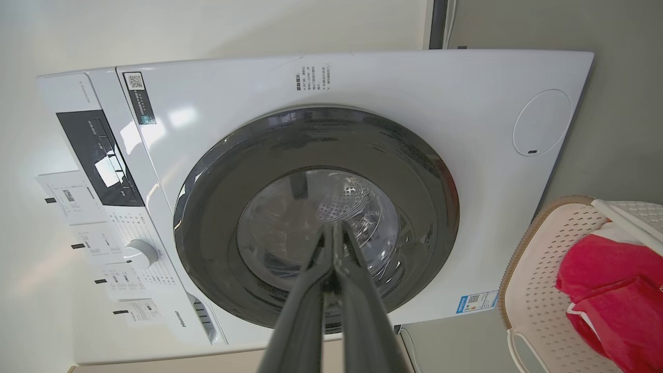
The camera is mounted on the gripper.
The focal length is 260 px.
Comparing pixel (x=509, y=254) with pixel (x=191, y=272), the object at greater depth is pixel (x=509, y=254).
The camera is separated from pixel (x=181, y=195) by 0.367 m.
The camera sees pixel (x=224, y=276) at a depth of 0.462 m.
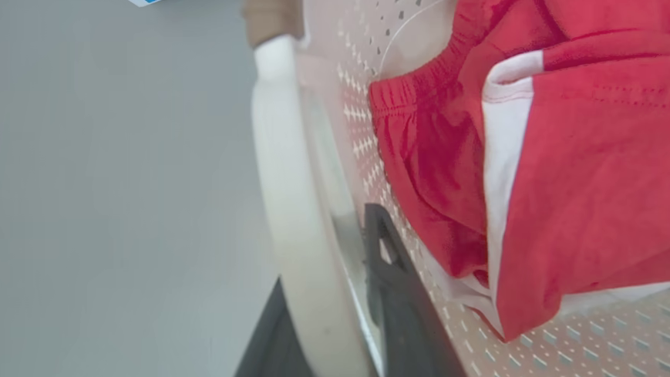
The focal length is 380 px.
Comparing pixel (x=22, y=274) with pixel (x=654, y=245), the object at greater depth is pixel (x=22, y=274).
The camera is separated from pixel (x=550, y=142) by 0.134 m.
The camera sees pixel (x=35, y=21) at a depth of 0.404 m.
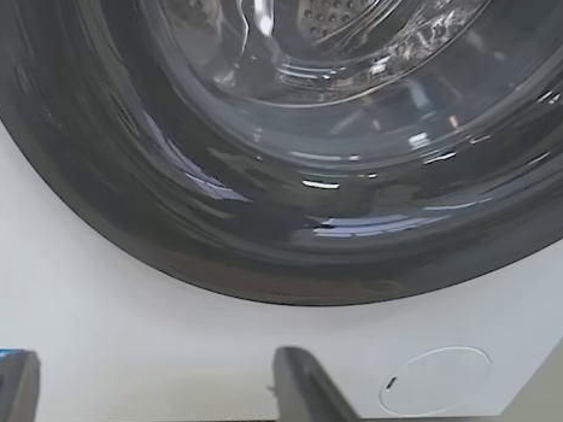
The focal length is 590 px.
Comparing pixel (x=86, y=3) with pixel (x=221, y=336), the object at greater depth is pixel (x=221, y=336).
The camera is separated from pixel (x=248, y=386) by 0.582 m.
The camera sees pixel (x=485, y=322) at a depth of 0.597 m.
